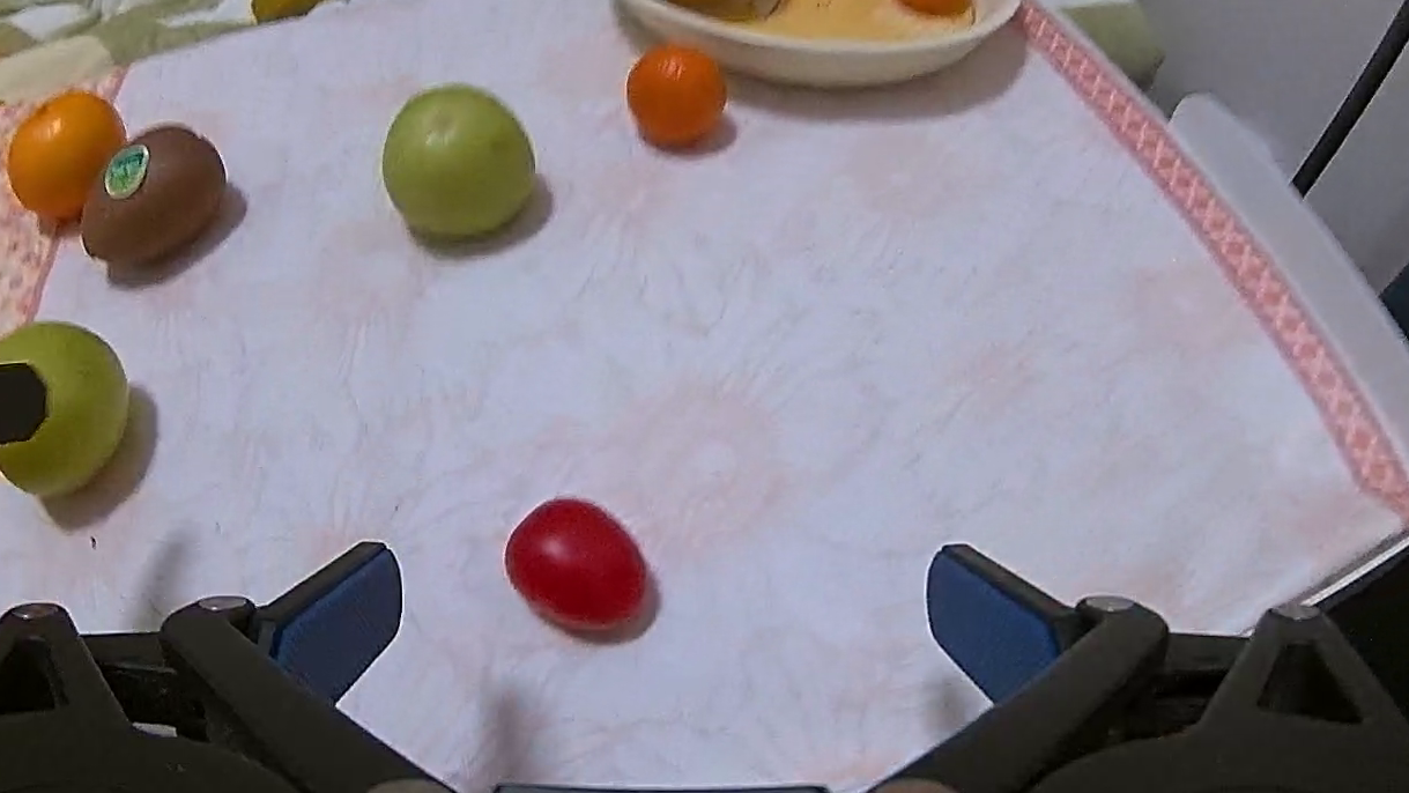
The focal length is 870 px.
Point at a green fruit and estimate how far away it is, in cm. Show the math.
Location: (457, 150)
Endpoints: (387, 190), (525, 135)
Size in the image = √((525 − 387)² + (190 − 135)²) = 149 px
Real size ≈ 5.0 cm
Depth = focal length × real size / size in the image = 870 × 5.0 / 149 = 29.2 cm
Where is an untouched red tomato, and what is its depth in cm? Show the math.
Location: (572, 563)
Endpoints: (526, 515), (630, 619)
Size in the image = √((630 − 526)² + (619 − 515)²) = 147 px
Real size ≈ 3.6 cm
Depth = focal length × real size / size in the image = 870 × 3.6 / 147 = 21.3 cm
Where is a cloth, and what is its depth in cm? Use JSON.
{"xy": [848, 339], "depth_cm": 26.5}
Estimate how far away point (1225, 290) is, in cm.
26.9
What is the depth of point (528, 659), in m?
0.205
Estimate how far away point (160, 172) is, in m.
0.272
